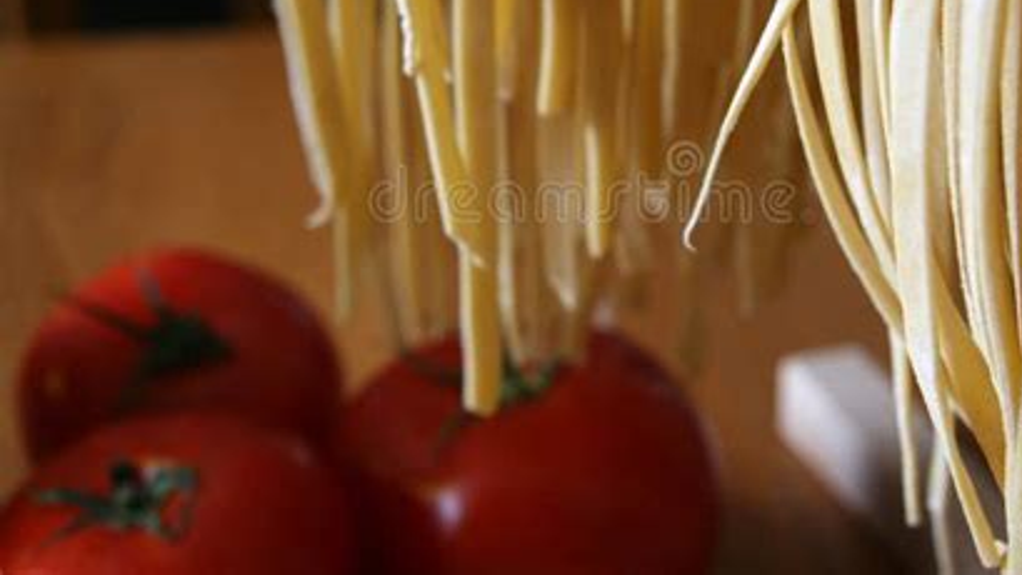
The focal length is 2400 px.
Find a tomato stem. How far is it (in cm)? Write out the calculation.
Pixel: (161, 338)
Endpoints: (71, 303), (223, 361)
Apparent size = √((223 − 71)² + (361 − 303)²) = 163 px
Real size ≈ 3.9 cm
Depth = focal length × real size ÷ apparent size = 2400 × 3.9 ÷ 163 = 57.4 cm
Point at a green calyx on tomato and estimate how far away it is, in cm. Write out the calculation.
Pixel: (131, 501)
Endpoints: (41, 503), (196, 493)
Apparent size = √((196 − 41)² + (503 − 493)²) = 155 px
Real size ≈ 3.3 cm
Depth = focal length × real size ÷ apparent size = 2400 × 3.3 ÷ 155 = 51.1 cm
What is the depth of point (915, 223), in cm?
39.3
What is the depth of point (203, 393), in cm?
57.6
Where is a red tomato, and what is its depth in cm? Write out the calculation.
Pixel: (176, 351)
Endpoints: (23, 363), (328, 341)
Apparent size = √((328 − 23)² + (363 − 341)²) = 306 px
Real size ≈ 7.4 cm
Depth = focal length × real size ÷ apparent size = 2400 × 7.4 ÷ 306 = 58.0 cm
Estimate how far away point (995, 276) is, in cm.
39.4
